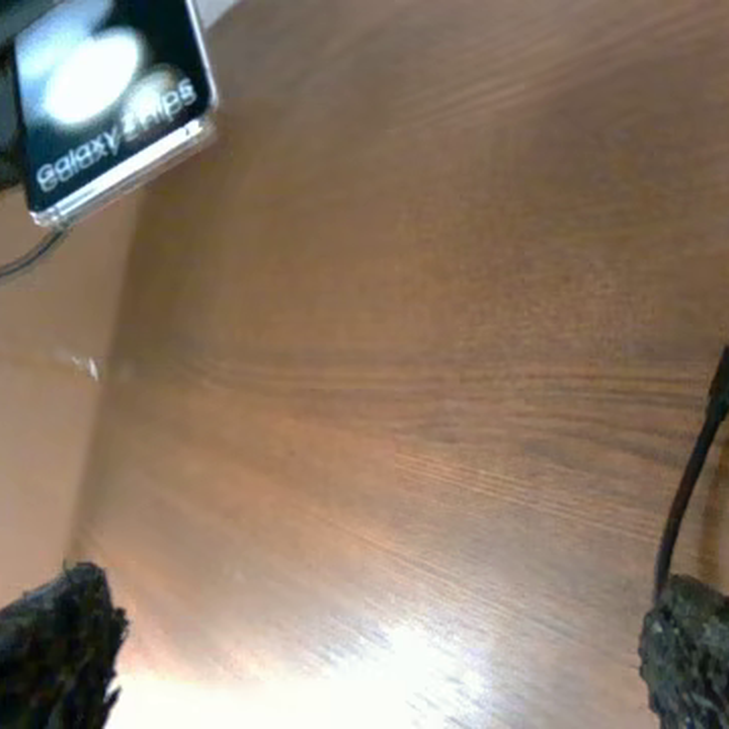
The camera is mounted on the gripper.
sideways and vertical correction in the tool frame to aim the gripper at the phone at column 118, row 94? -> left by 8 centimetres / up by 6 centimetres
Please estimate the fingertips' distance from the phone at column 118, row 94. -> approximately 18 centimetres
